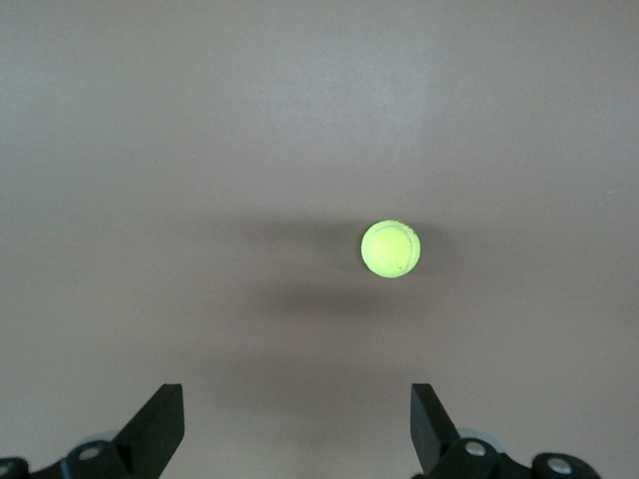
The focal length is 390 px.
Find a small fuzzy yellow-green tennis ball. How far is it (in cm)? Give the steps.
Position in the image: (391, 248)
Edge pixels: (361, 248), (419, 248)
Size in the image = 419 − 361 = 58 px
Actual size ≈ 6.3 cm
Distance = focal length × actual size / size in the image = 390 × 6.3 / 58 = 42.4 cm
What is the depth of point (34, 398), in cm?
54.4
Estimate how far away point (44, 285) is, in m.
0.504
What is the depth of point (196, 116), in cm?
44.4
